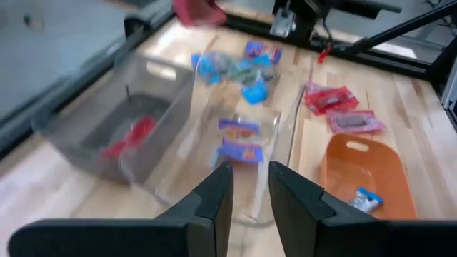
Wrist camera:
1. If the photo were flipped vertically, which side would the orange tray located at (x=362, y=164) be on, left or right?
right
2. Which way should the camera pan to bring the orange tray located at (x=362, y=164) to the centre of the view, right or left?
right
